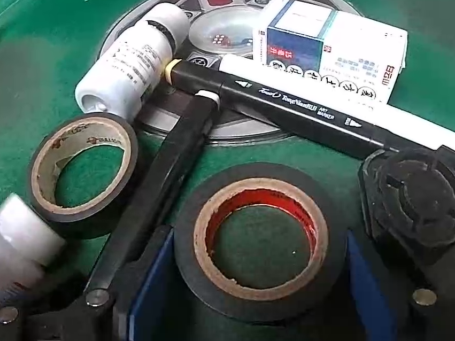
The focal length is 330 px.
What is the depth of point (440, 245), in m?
0.10
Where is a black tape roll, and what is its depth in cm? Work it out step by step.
Position in the image: (282, 187)
Endpoints: (174, 243), (346, 243)
Span in pixels = 346 - 174 = 172 px
Actual span ≈ 6.1 cm
Depth = focal length × actual span / span in pixels = 330 × 6.1 / 172 = 11.7 cm
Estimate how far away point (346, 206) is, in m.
0.14
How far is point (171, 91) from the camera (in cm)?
17.8
